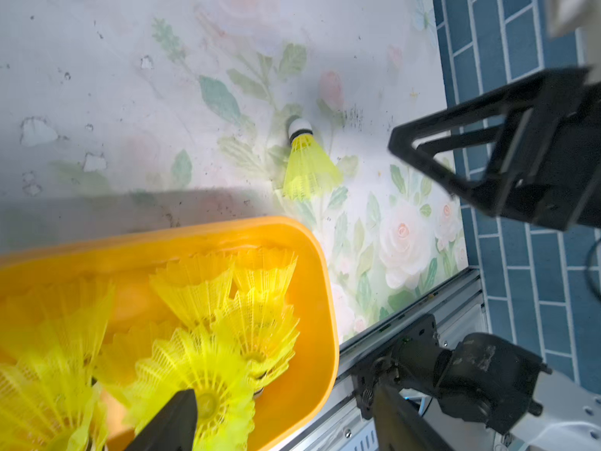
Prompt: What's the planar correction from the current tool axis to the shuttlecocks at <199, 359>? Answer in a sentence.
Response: It's 56 mm left and 51 mm down in the gripper's frame.

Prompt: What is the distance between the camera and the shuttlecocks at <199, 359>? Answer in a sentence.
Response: It's roughly 171 mm from the lens.

